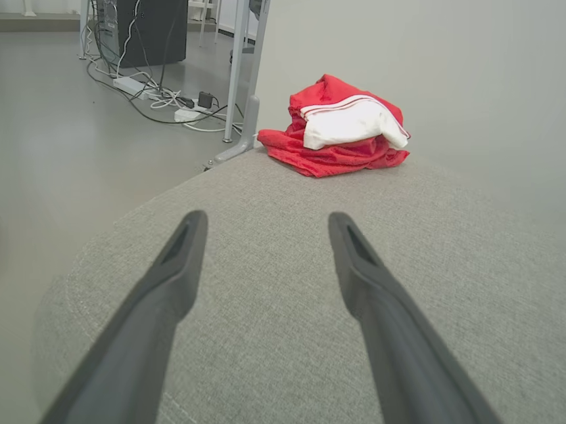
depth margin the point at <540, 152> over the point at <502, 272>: 38.6 cm
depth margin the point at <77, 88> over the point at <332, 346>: 123.5 cm
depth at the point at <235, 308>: 22.4 cm
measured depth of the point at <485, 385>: 19.8 cm
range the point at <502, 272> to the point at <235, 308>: 22.8 cm
